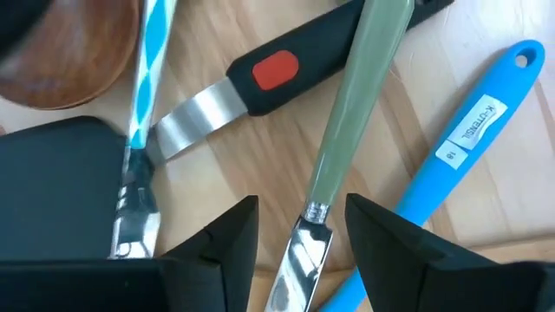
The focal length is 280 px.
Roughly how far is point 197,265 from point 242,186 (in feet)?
0.330

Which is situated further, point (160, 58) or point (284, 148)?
point (284, 148)

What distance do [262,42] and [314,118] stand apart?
0.153 feet

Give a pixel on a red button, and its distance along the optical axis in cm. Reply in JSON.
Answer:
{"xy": [277, 69], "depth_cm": 11.8}

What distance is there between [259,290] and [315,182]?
0.067 meters

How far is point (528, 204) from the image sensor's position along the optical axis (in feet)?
0.526

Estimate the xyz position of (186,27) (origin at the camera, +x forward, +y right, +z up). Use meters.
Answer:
(0.140, -0.047, 0.066)

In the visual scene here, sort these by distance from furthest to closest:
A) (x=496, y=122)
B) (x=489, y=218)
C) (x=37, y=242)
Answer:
(x=489, y=218)
(x=496, y=122)
(x=37, y=242)

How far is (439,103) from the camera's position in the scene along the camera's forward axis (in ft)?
0.500

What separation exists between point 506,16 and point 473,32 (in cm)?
2.1

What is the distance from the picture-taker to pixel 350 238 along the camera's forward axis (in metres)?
0.099

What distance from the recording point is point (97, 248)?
0.128 m

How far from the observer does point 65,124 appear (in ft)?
0.423

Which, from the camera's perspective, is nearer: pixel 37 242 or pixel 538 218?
pixel 37 242

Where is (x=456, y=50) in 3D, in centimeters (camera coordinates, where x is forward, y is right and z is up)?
(15.1, 9.6, 5.9)

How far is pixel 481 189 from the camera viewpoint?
0.157 metres

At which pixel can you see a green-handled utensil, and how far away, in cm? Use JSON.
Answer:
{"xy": [360, 95], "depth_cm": 12.1}

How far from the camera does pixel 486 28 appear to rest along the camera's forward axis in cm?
15.1

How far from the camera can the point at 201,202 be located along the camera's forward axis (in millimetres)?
146
